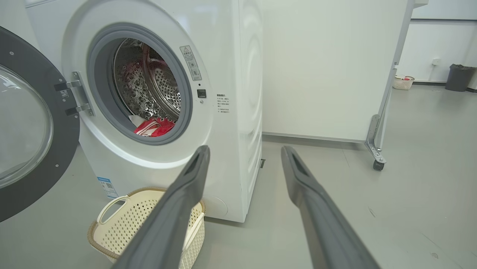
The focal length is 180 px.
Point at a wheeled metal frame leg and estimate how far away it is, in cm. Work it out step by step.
Position in the image: (378, 165)
Edge pixels: (371, 120), (377, 170)
Apparent span = √((377 - 371)² + (170 - 120)²) = 50 px
Actual span ≈ 25.5 cm
Depth = focal length · actual span / apparent span = 180 · 25.5 / 50 = 91.8 cm
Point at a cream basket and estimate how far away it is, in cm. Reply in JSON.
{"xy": [111, 232], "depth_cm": 53.1}
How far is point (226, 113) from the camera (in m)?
0.433
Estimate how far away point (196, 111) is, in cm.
47.2
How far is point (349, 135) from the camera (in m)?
0.982
